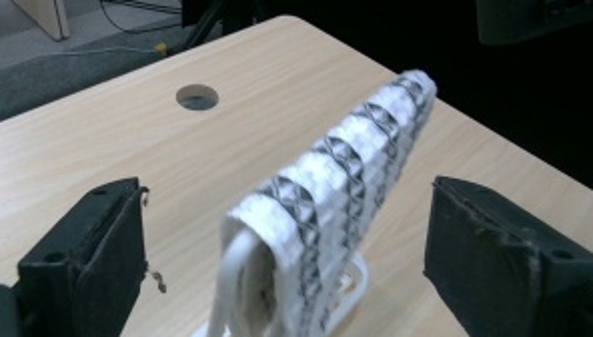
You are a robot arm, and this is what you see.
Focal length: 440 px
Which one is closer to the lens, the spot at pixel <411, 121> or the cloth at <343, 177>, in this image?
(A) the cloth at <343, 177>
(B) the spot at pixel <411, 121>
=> A
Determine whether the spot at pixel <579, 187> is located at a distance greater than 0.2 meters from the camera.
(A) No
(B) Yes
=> B
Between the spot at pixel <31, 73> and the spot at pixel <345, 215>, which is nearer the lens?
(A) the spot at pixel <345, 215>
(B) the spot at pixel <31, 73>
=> A
